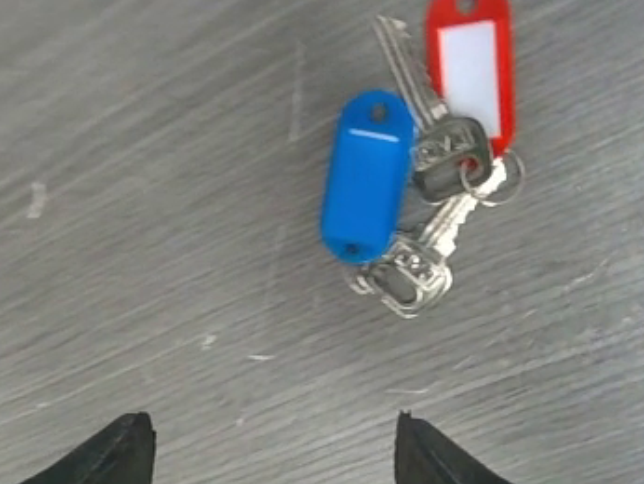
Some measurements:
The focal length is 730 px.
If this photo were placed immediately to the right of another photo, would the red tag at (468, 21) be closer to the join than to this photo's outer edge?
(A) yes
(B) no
B
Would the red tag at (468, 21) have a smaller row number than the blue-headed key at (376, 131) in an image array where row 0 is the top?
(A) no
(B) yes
B
